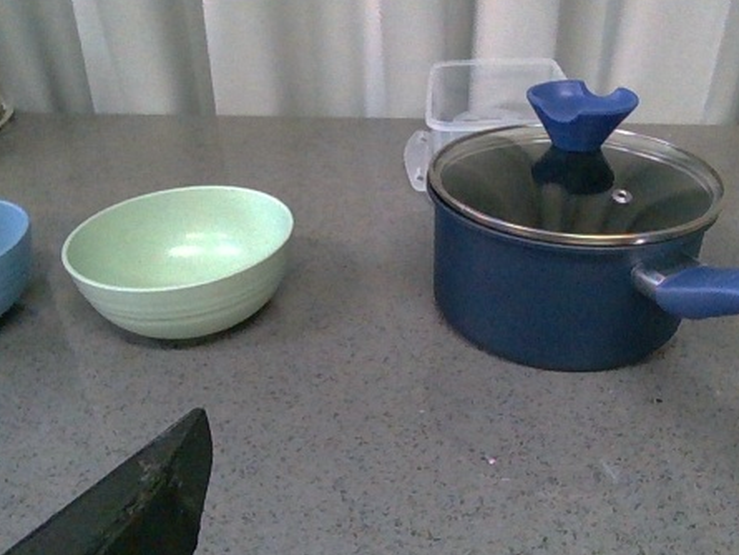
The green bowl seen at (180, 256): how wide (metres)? Probably around 0.123 metres.
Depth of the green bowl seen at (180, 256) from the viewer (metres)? 0.452 metres from the camera.
